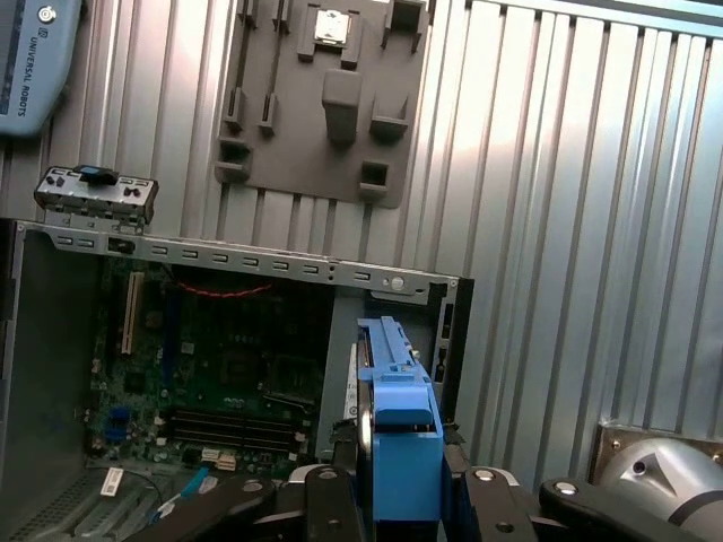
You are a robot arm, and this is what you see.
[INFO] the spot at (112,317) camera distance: 47 centimeters
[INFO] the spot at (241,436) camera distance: 48 centimeters
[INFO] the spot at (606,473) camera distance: 51 centimeters
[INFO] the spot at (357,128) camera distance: 49 centimeters
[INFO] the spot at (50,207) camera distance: 36 centimeters
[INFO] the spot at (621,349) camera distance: 51 centimeters
